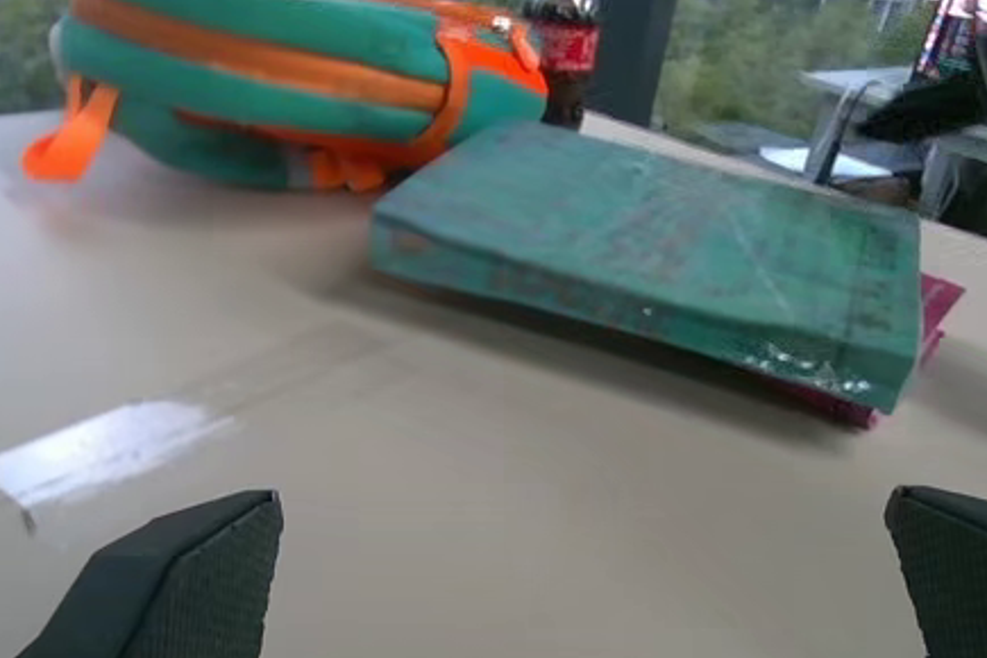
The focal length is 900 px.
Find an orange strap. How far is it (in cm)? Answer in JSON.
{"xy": [62, 153], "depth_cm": 44.9}
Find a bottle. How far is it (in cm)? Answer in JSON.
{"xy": [561, 10], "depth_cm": 61.0}
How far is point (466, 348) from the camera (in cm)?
39.5
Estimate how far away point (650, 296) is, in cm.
36.4
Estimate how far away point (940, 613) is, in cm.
9.2
